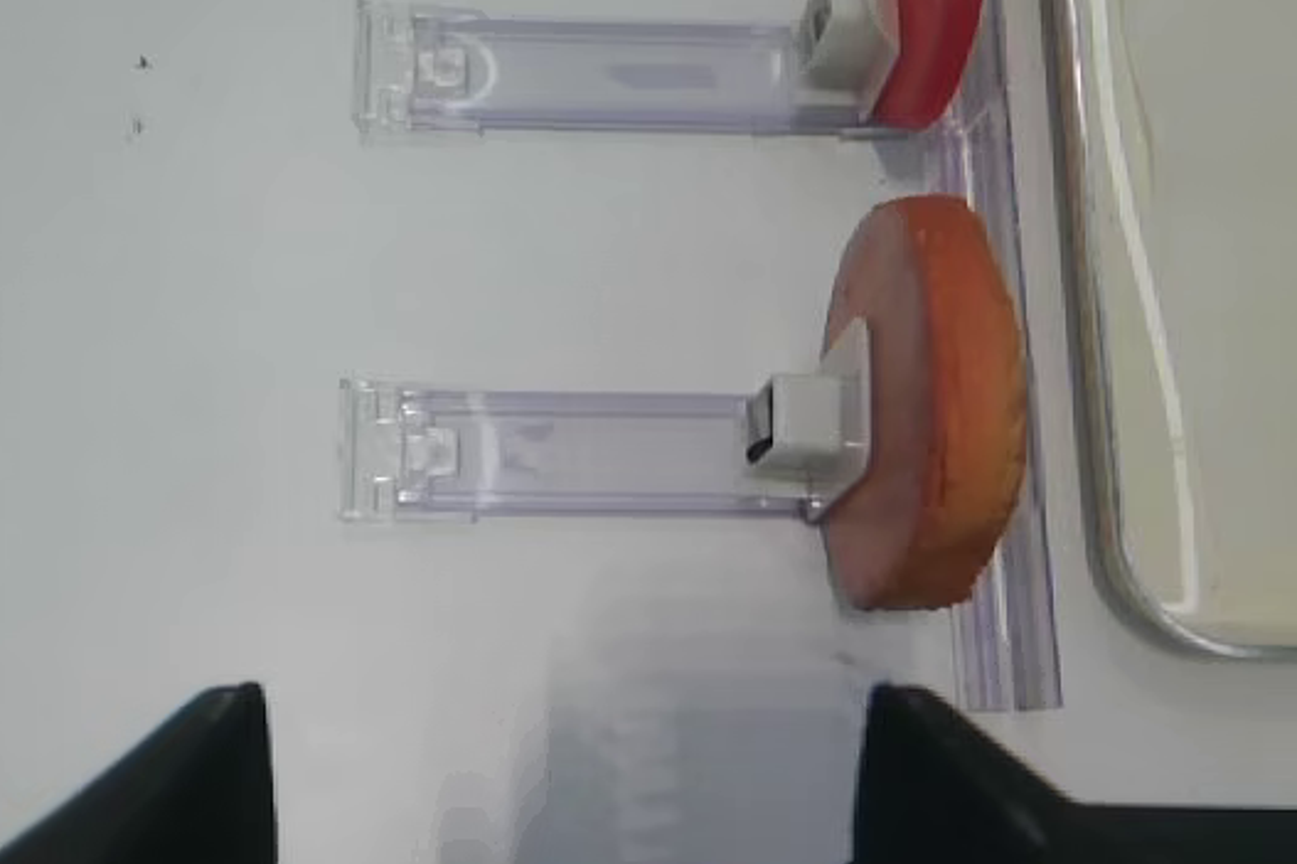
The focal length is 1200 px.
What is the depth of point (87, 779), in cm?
30.6
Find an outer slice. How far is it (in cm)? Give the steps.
Pixel: (916, 530)
Edge pixels: (925, 198), (925, 606)
Apparent size = 606 - 198 = 408 px
Real size ≈ 8.7 cm
Distance from the camera = focal length · real size / apparent size = 1200 · 8.7 / 408 = 25.6 cm
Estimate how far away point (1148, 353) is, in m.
0.34
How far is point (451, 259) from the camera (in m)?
0.34
